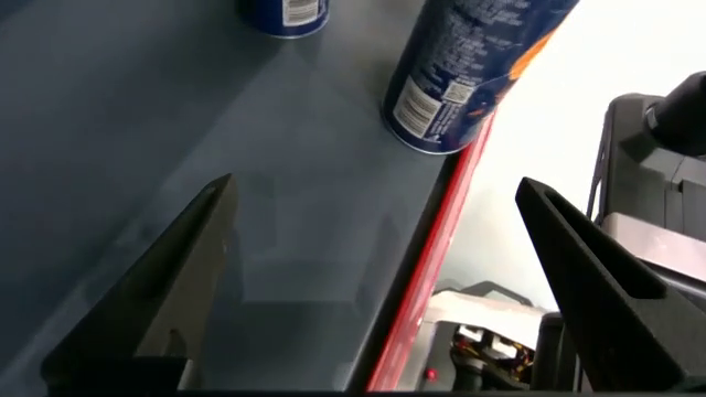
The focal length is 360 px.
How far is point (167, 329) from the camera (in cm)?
7.5
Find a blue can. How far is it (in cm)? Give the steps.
Position in the image: (285, 18)
Endpoints: (245, 19), (327, 19)
Apparent size = 327 - 245 = 82 px
True size ~ 5.6 cm
Distance from the camera = focal length * true size / apparent size = 360 * 5.6 / 82 = 24.6 cm
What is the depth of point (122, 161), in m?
0.195
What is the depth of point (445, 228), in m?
0.220
